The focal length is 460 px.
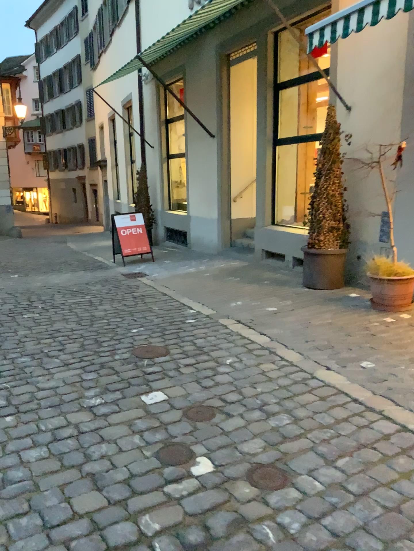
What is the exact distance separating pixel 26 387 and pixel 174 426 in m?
1.13

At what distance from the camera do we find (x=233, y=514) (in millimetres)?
1888

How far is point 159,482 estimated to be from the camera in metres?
2.10

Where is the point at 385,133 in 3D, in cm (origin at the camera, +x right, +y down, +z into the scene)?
(167, -126, 425)

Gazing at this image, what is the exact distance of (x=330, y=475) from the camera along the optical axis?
2143mm

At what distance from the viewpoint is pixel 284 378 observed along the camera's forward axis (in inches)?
126

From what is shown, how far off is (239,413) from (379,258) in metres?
2.66

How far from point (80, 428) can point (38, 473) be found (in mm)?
415

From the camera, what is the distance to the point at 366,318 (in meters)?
4.38

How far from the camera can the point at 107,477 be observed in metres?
2.13

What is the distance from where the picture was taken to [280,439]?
2.46 meters

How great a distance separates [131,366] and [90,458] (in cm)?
120

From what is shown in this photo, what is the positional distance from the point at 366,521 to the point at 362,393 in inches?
45.8

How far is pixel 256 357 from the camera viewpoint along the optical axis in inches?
143

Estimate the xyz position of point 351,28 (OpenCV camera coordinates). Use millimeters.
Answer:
(1155, -1922, 3633)

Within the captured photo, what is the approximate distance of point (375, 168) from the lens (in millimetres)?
4488

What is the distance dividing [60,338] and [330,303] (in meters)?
2.79

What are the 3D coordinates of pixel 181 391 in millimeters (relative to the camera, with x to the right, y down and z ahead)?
(-166, 815, 3041)
